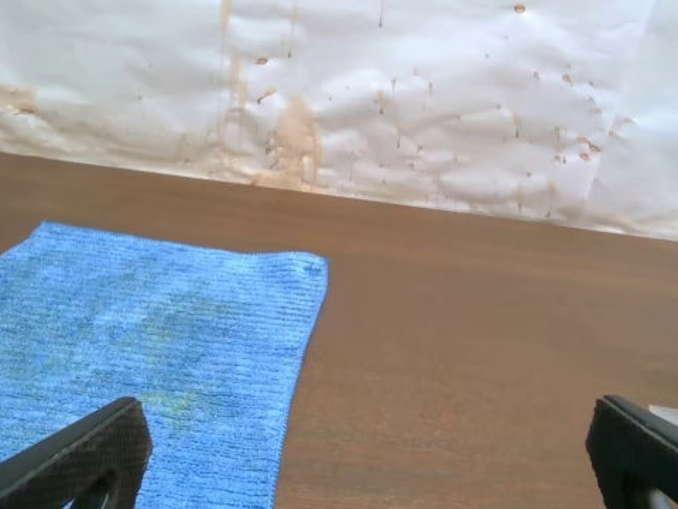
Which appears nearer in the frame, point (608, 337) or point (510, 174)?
point (608, 337)

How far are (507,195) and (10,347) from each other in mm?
546

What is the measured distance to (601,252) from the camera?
54.7 cm

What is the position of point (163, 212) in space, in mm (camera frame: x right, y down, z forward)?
(-201, -48, 533)

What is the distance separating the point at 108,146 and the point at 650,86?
0.685 m

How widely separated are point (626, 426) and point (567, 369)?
0.322m

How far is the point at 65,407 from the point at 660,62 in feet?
2.178

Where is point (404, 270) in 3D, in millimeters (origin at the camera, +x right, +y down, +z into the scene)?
(68, 17, 470)

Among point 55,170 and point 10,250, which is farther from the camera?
point 55,170

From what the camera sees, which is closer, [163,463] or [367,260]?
[163,463]

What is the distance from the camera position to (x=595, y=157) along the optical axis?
56.2cm

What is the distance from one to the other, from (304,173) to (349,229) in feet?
0.408

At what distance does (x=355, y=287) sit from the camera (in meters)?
0.434

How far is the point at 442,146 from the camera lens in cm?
57.7

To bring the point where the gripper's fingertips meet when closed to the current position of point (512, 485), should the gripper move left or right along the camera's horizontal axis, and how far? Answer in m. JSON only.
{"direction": "right", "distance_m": 0.101}

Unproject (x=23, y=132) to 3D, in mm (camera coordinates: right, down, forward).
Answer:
(-424, -164, 629)

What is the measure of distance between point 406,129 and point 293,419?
39.6 centimetres

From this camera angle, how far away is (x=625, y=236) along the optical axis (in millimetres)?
590

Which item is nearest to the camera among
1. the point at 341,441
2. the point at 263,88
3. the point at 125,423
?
the point at 125,423

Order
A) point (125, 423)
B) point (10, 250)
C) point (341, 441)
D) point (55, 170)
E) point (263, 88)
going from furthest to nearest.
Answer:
point (55, 170) → point (263, 88) → point (10, 250) → point (341, 441) → point (125, 423)

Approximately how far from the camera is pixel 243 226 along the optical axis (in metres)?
0.519

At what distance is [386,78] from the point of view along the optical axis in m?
0.547

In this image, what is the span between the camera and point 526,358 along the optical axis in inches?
14.60

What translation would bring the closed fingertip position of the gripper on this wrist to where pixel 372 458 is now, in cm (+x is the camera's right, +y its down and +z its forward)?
(1.7, 8.9, 18.3)

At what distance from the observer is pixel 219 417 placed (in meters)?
0.295

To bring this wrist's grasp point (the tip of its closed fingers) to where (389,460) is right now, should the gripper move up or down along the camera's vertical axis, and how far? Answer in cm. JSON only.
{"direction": "down", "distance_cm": 9.0}

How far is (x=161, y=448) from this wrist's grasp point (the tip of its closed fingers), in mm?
222
